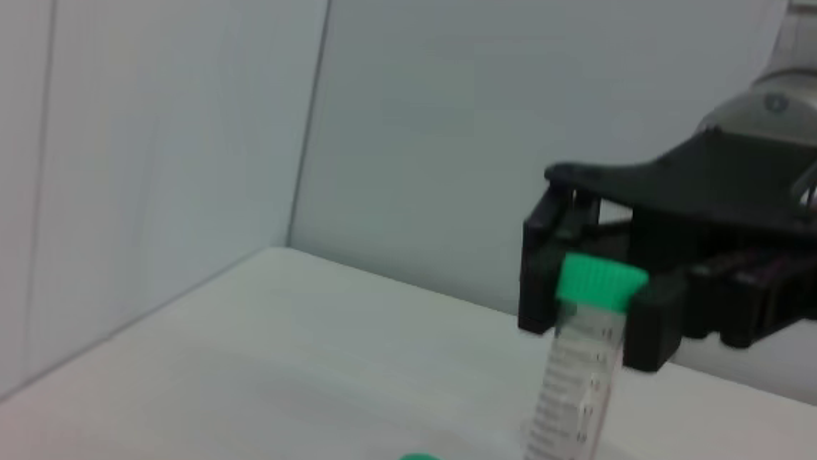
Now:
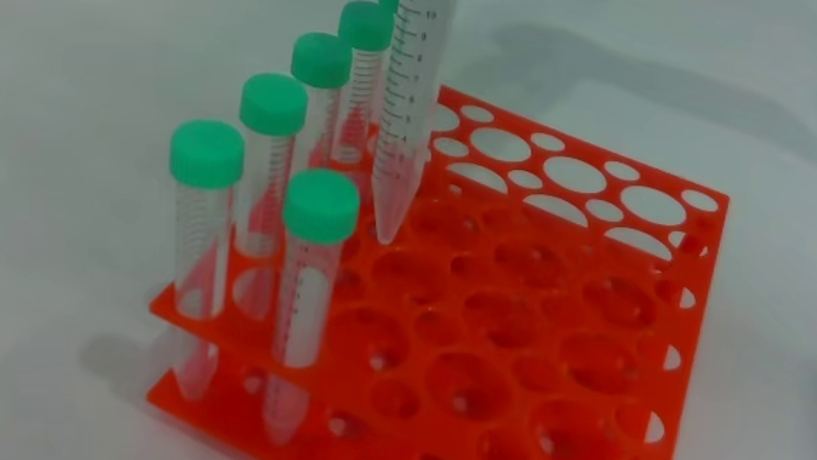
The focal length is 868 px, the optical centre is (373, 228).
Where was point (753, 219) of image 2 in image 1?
out of view
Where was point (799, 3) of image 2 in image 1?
[749, 403]
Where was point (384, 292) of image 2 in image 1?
out of view
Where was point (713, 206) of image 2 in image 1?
out of view
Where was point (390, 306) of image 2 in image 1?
out of view
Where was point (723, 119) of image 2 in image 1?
out of view
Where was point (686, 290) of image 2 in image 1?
out of view
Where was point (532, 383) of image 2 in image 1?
out of view
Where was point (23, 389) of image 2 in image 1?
out of view
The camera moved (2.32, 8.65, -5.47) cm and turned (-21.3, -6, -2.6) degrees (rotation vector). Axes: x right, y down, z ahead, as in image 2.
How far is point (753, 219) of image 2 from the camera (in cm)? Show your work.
Same point in image 1: out of view, so can't triangulate
Depth by eye ≈ 48.4 cm
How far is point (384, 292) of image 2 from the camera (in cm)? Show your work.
Same point in image 1: out of view, so can't triangulate
Depth by eye ≈ 30.7 cm
